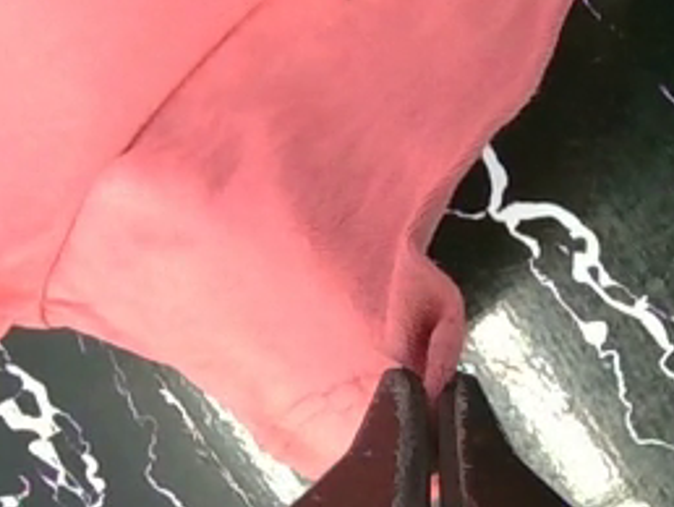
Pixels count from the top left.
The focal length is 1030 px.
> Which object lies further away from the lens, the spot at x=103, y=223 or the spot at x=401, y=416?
spot at x=103, y=223
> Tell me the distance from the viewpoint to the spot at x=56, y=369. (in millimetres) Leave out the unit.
337
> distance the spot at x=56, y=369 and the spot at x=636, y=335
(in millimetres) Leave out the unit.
183
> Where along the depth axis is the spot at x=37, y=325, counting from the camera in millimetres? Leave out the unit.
331
